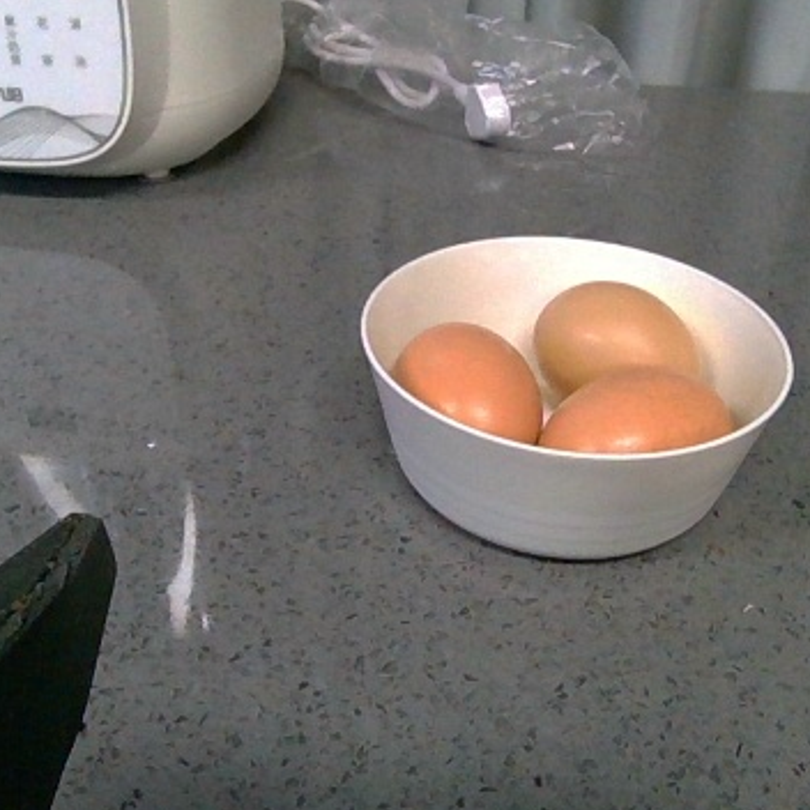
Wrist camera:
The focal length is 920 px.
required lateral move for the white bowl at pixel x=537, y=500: Right
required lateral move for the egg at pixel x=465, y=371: Right
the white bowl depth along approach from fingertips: 10 cm
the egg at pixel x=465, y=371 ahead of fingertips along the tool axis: 14 cm
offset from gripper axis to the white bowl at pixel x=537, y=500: Right by 3 cm and down by 8 cm
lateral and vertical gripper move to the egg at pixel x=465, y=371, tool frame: Right by 1 cm and down by 6 cm
